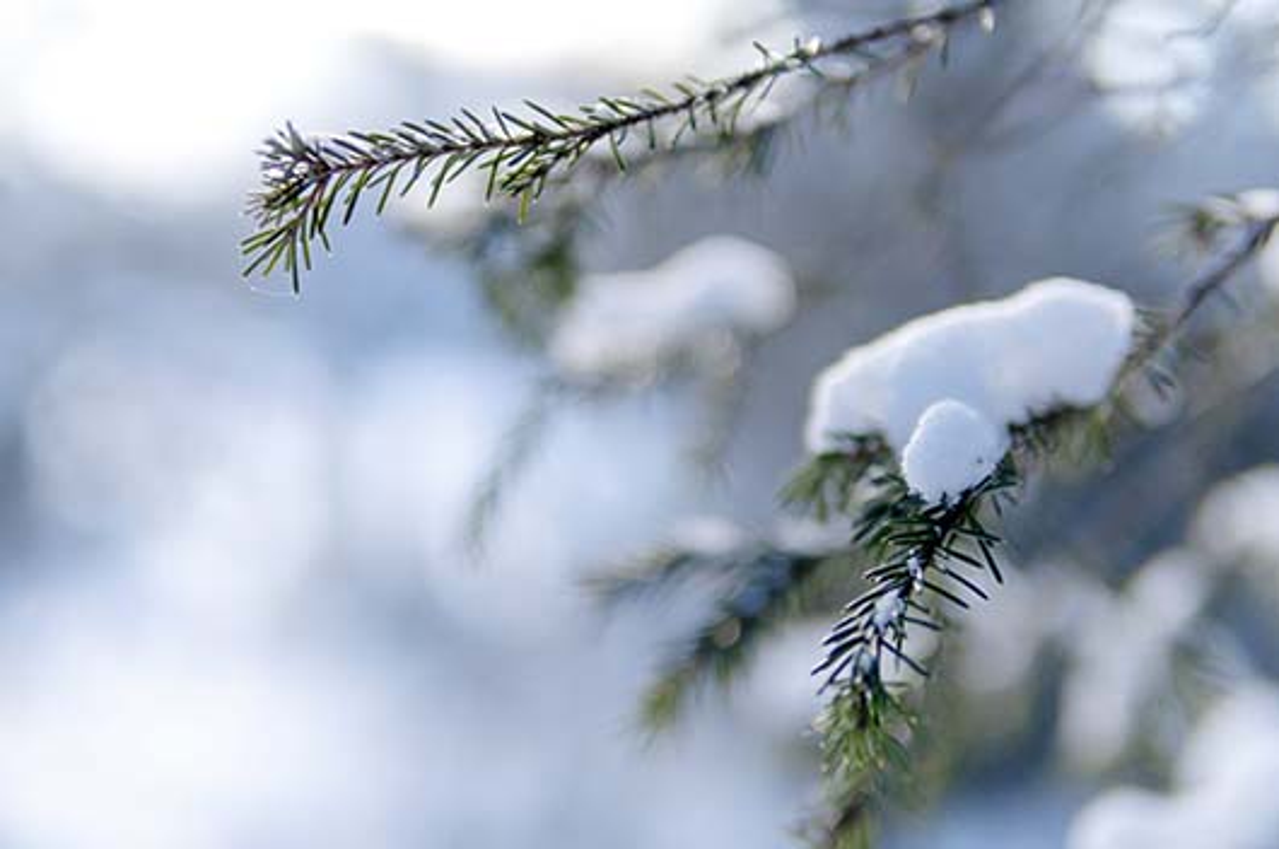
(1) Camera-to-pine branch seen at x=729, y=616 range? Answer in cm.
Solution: 50.7
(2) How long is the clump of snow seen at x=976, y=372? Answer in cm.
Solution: 8.3
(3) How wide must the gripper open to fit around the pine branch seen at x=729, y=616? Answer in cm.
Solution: 3.6
